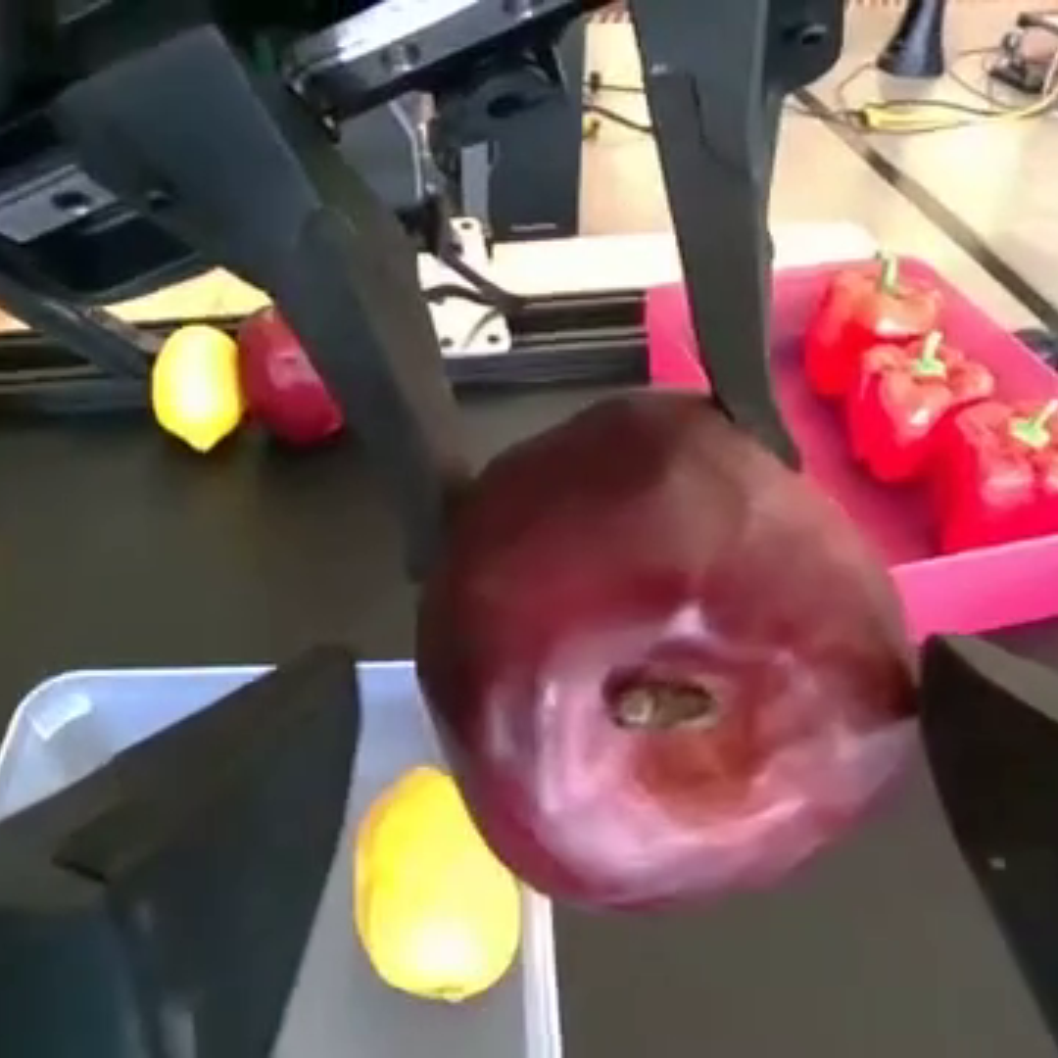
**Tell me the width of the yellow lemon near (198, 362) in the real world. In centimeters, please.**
About 4.7 centimeters across.

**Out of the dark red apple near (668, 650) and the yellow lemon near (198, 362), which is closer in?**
The dark red apple, it seems.

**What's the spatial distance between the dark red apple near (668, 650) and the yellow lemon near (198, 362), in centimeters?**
Approximately 49.7 centimeters.

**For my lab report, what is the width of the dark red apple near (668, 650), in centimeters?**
Something like 5.5 centimeters.

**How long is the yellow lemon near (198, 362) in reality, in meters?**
It's 0.074 meters long.

